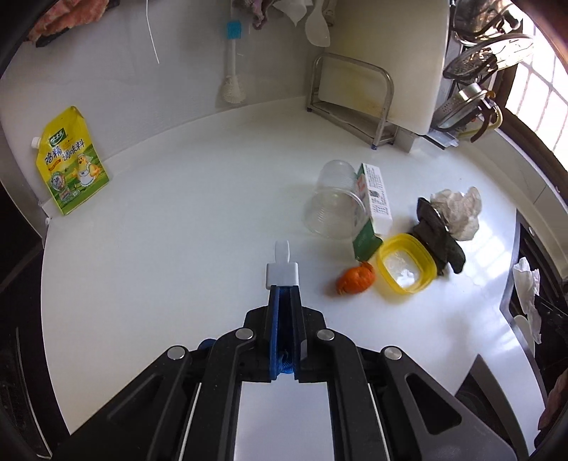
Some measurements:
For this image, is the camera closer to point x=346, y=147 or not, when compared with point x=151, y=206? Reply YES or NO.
NO

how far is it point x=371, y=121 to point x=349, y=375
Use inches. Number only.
19.0

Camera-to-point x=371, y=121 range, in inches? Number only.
15.7

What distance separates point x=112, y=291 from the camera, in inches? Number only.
7.5

